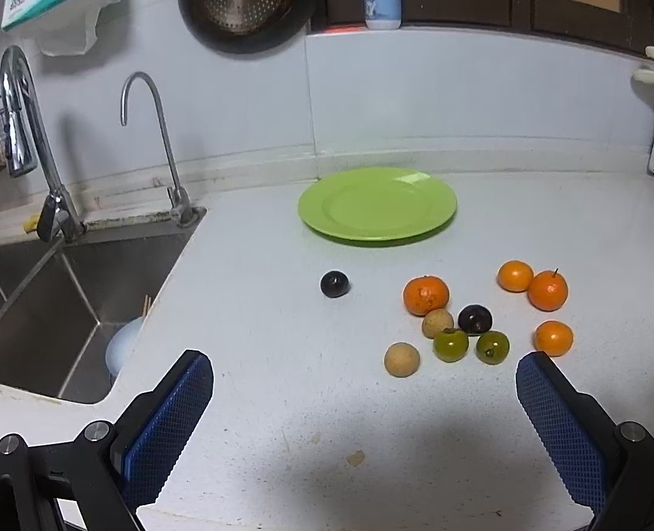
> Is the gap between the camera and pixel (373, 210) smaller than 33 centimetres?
no
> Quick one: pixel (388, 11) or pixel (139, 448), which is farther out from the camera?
pixel (388, 11)
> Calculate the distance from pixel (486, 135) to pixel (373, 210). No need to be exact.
27 centimetres
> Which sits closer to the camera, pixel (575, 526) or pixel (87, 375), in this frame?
pixel (575, 526)
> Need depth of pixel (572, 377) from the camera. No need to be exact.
25 centimetres
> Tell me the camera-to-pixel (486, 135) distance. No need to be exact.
57 centimetres
